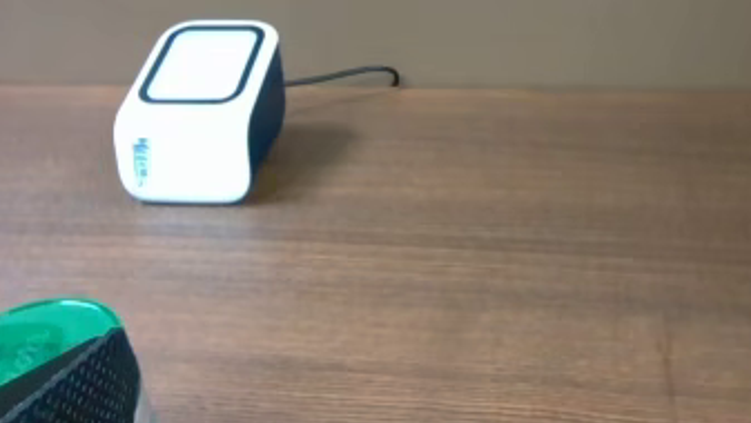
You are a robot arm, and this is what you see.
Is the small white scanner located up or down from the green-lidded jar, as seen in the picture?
Up
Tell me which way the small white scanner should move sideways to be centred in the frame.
Right
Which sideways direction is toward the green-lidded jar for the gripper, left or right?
Left
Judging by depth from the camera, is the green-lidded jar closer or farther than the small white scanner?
Closer
